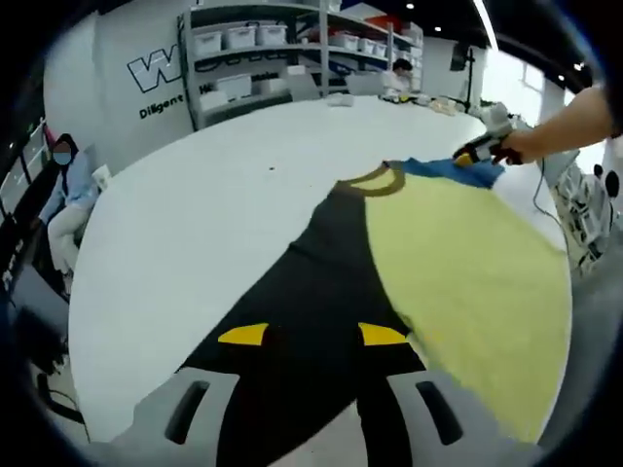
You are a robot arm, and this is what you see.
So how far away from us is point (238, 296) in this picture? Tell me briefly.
Its depth is about 181 mm.
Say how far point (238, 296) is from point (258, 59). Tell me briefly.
Around 2845 mm, point to point.
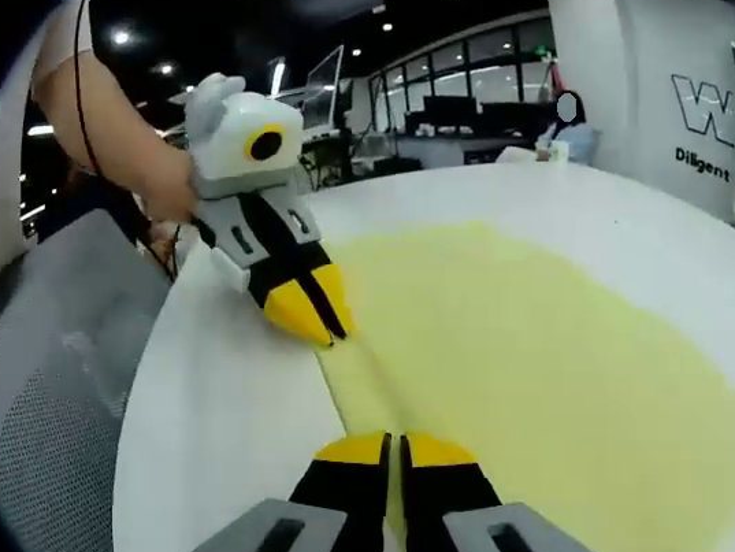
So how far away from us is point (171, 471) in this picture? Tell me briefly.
Its depth is about 103 mm.
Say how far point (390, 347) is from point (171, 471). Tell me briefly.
Around 152 mm, point to point.
